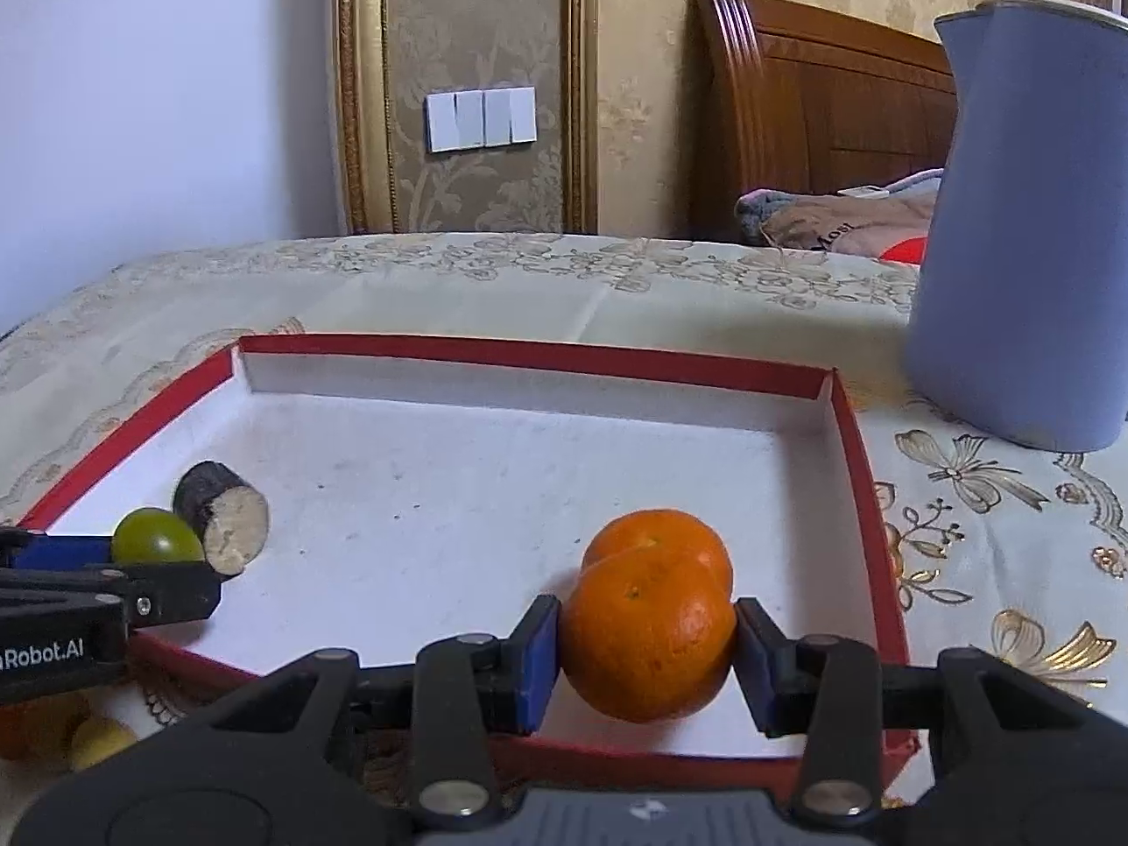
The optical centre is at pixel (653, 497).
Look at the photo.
What is the position of the blue kettle expressed in the camera frame? Axes: x right, y down, z forward. Answer in centimeters.

(19.4, -7.1, 27.3)

Measured from the camera, what are the coordinates of the tangerine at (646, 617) along x right, y down, z forward? Please use centimeters.

(0.0, 3.1, 12.1)

